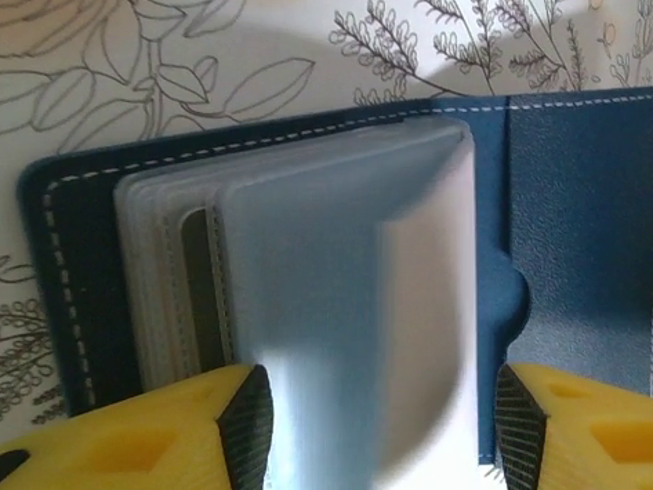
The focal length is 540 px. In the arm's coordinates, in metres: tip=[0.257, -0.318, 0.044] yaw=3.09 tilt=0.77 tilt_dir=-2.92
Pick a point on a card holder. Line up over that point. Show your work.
Card holder: at (591, 218)
Going straight down, the gripper lands at: (359, 372)
Error right in the picture ≈ 0.071 m
Error up in the picture ≈ 0.015 m
Picture right, in the arm's axes = (cos(yaw), sin(yaw)) = (cos(3.09), sin(3.09)) = (-0.999, 0.052)
Picture up, in the arm's axes = (-sin(yaw), cos(yaw)) = (-0.052, -0.999)
Move = error right × picture right + error up × picture up = 0.071 × (-0.999, 0.052) + 0.015 × (-0.052, -0.999) = (-0.072, -0.011) m
Goal = tip + move = (0.257, -0.318) + (-0.072, -0.011) = (0.185, -0.329) m
Distance to move = √((-0.072)² + (-0.011)²) = 0.073 m
Lined up before moving (within 0.02 m)? 0.073 ≥ 0.02, so no
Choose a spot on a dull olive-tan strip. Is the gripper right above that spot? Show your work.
Dull olive-tan strip: at (198, 301)
Going straight down, the gripper lands at: (359, 372)
Error right in the picture ≈ -0.025 m
Error up in the picture ≈ 0.021 m
Picture right, in the arm's axes = (cos(yaw), sin(yaw)) = (cos(3.09), sin(3.09)) = (-0.999, 0.052)
Picture up, in the arm's axes = (-sin(yaw), cos(yaw)) = (-0.052, -0.999)
Move = error right × picture right + error up × picture up = -0.025 × (-0.999, 0.052) + 0.021 × (-0.052, -0.999) = (0.024, -0.022) m
Goal = tip + move = (0.257, -0.318) + (0.024, -0.022) = (0.281, -0.340) m
Distance to move = √(0.024² + (-0.022)²) = 0.033 m
Lined up (within 0.02 m)? 0.033 ≥ 0.02, so no
